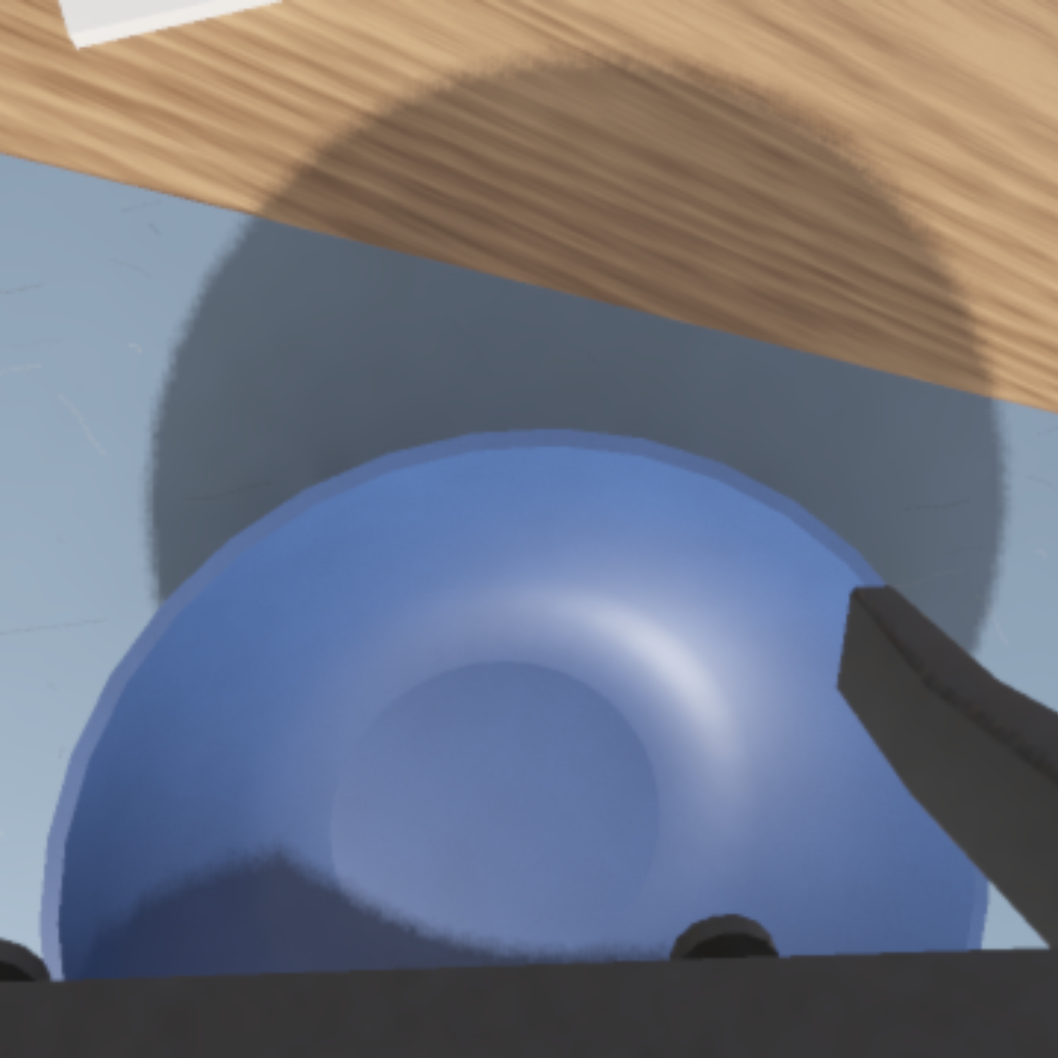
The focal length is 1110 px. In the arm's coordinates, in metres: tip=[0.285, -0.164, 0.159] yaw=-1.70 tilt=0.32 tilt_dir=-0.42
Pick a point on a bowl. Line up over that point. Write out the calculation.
Bowl: at (495, 733)
Where the gripper would land: (352, 550)
Offset right in the picture ≈ 0.030 m
Offset up in the picture ≈ -0.043 m
Picture right, in the arm's axes = (cos(yaw), sin(yaw)) = (cos(-1.70), sin(-1.70)) = (-0.129, -0.992)
Picture up, in the arm's axes = (-sin(yaw), cos(yaw)) = (0.992, -0.129)
Move = offset right · picture right + offset up · picture up = 0.030 · (-0.129, -0.992) + (-0.043) · (0.992, -0.129) = (-0.047, -0.024) m
New position = tip + move = (0.285, -0.164) + (-0.047, -0.024) = (0.238, -0.188) m
Length of the move = √((-0.047)² + (-0.024)²) = 0.053 m
Lined up to begin with (within 0.02 m)? 0.053 ≥ 0.02, so no
